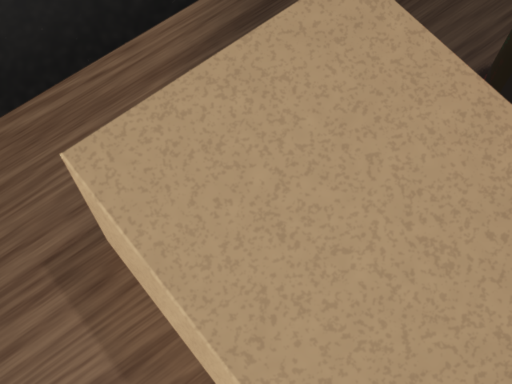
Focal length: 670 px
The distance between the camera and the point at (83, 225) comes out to 303 mm.
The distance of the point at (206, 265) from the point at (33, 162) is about 146 mm.
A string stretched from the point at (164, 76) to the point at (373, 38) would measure 129 mm.
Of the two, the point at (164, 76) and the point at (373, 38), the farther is the point at (164, 76).
